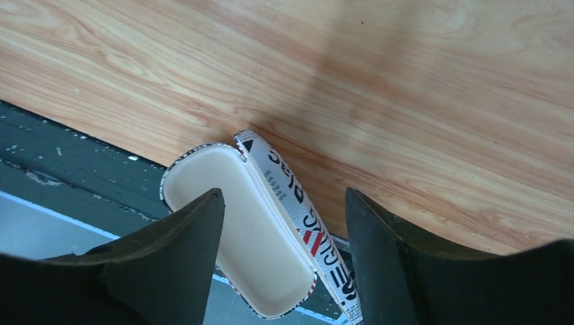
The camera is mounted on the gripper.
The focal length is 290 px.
Where along the depth axis is the spot at (x=47, y=15), counting from the camera?
A: 32.9 cm B: 9.3 cm C: 17.5 cm
C: 17.5 cm
Please tell me the depth of the spot at (x=32, y=145) as seen from the camera.
A: 7.7 cm B: 24.6 cm C: 13.8 cm D: 44.1 cm
B: 24.6 cm
Estimate the camera's range to the spot at (x=503, y=248).
A: 11.6 cm B: 6.5 cm C: 20.8 cm
C: 20.8 cm
Say how much deeper the spot at (x=357, y=213) sits than the spot at (x=144, y=294).
A: 11.1 cm B: 5.4 cm C: 22.8 cm D: 2.6 cm
B: 5.4 cm
distance from the spot at (x=225, y=23) to the spot at (x=503, y=248)?
A: 38.3 cm B: 61.2 cm C: 24.0 cm
C: 24.0 cm
From where this photo was taken, how far away is the spot at (x=225, y=23)?
A: 15.6 cm B: 29.7 cm
A: 15.6 cm
